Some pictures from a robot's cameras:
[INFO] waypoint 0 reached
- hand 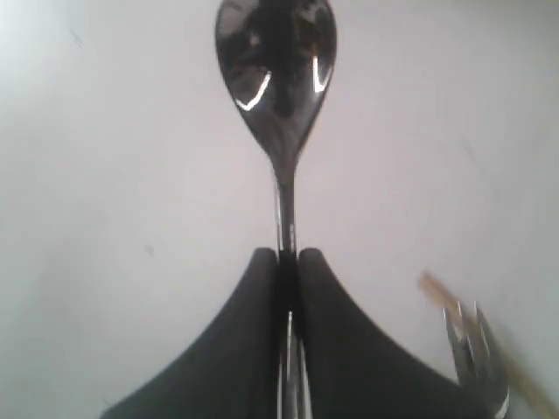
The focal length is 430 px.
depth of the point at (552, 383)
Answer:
0.222 m
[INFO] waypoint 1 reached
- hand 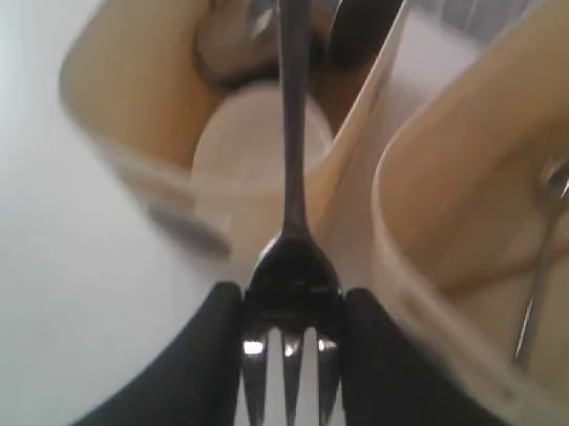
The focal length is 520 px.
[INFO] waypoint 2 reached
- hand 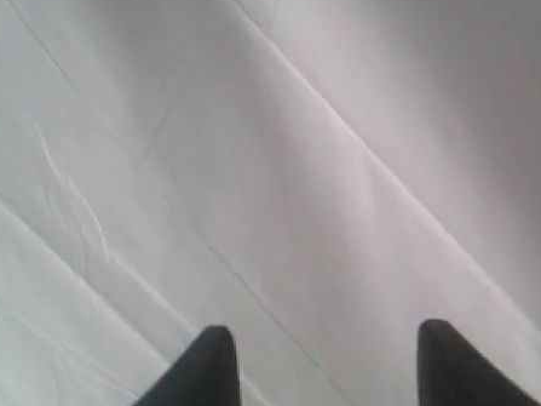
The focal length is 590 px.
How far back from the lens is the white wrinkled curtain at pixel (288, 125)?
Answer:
0.384 m
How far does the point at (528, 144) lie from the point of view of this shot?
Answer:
0.329 m
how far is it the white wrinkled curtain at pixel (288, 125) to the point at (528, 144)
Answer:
0.145 m
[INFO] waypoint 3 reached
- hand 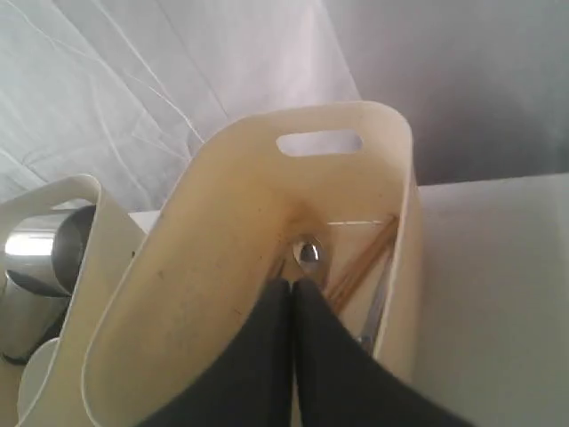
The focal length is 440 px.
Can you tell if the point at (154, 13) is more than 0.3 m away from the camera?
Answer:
Yes
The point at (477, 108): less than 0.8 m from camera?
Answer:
Yes
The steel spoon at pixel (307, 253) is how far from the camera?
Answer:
0.433 m
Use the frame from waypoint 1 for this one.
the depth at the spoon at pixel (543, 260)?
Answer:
0.386 m
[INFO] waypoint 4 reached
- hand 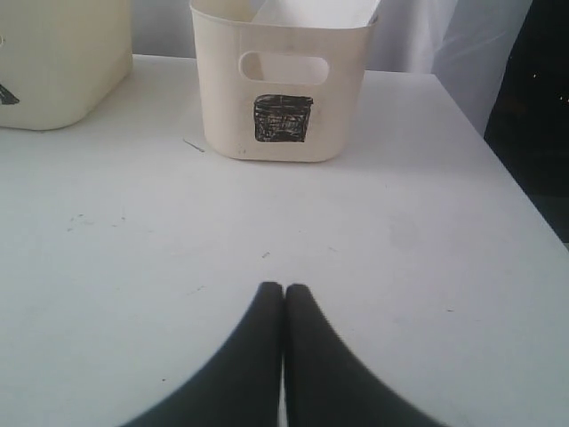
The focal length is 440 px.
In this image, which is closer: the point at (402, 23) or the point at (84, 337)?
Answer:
The point at (84, 337)
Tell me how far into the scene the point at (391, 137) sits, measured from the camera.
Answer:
0.495 m
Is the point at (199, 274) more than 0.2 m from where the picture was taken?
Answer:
Yes
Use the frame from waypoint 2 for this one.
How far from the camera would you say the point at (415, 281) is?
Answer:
0.386 m
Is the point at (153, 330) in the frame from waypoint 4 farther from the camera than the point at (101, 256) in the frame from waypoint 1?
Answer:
No
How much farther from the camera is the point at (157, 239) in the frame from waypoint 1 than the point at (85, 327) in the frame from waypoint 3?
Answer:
0.107 m
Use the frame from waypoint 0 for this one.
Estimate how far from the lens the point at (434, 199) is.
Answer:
0.249 m
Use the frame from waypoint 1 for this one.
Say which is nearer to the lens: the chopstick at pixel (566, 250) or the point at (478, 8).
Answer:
The chopstick at pixel (566, 250)
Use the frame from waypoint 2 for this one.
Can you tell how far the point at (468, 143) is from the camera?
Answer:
0.342 m
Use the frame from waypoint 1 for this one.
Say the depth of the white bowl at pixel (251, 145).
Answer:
0.407 m
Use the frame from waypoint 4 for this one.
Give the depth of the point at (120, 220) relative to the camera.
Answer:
0.359 m
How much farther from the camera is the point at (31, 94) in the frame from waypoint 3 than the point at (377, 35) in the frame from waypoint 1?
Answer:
0.170 m
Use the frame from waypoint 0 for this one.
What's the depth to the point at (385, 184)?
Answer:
0.255 m
